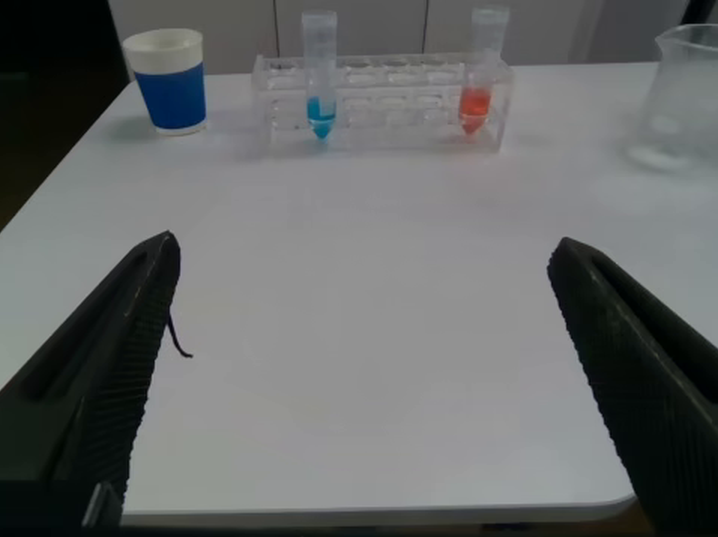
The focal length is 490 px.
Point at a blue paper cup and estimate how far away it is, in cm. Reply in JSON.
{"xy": [162, 51], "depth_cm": 45.6}
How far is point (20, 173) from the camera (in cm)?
207.7
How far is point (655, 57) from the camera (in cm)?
117.8
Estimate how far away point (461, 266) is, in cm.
34.6
